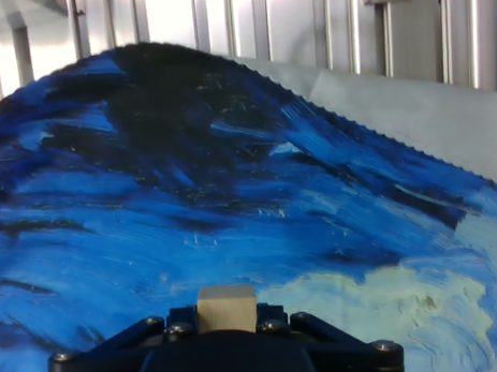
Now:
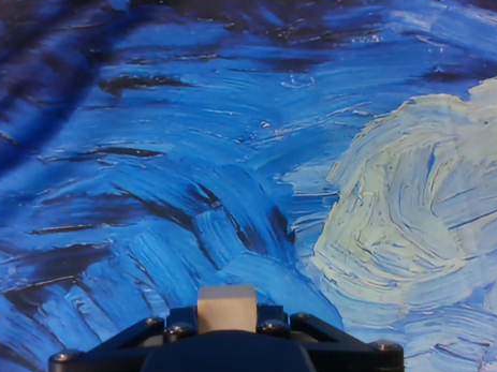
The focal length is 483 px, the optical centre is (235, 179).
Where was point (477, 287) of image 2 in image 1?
out of view
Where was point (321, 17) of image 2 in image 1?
[232, 185]
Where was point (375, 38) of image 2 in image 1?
[281, 213]
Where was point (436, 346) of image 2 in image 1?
out of view
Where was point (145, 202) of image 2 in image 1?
[33, 336]
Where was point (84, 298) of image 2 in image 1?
out of view
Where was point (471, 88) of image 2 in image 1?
[368, 273]
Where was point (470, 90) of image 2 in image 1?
[367, 275]
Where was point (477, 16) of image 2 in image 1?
[386, 207]
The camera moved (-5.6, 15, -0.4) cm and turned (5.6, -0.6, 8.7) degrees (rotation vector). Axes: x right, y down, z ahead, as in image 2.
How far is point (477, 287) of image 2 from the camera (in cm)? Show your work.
In image 1: out of view, so can't triangulate
Depth by eye ~ 34.9 cm
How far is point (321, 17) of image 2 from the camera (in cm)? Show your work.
In image 1: (232, 185)
Lens distortion: small
Corrected for the turn = (232, 185) rotated by (-5.6, 0.6, -8.7) degrees = (242, 232)
Parallax in y = 232 - 17 = 215 px
Pixels from centre = 232 - 179 = 53 px
Depth = (focal length * move down - pixels from centre * move ahead) / parallax = (483 * 15 - 53 * (-0.4)) / 215 = (7245 - (-21.2)) / 215 = 7266.2 / 215 = 33.8 cm
